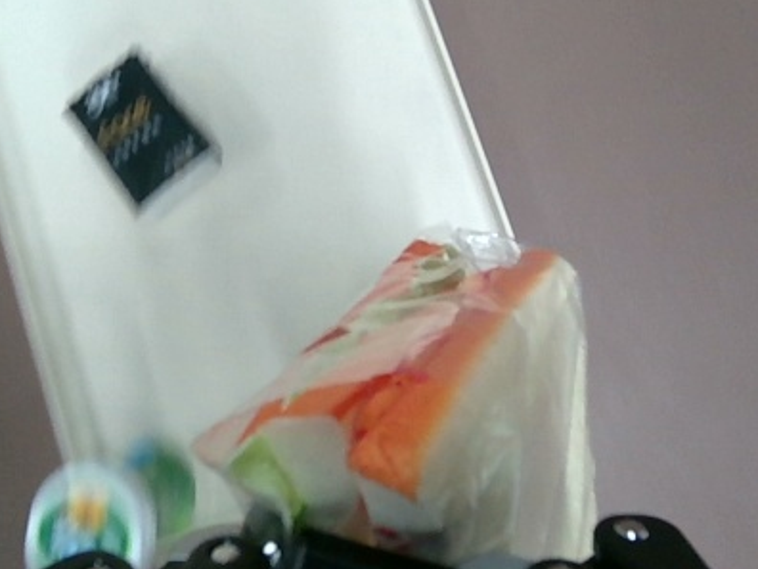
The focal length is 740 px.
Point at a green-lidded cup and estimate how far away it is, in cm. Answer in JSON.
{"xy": [96, 516], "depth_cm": 32.0}
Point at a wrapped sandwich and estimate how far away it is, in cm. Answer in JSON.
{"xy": [423, 387], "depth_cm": 13.2}
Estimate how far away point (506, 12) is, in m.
0.407
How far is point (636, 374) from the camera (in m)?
0.383
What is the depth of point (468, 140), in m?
0.401
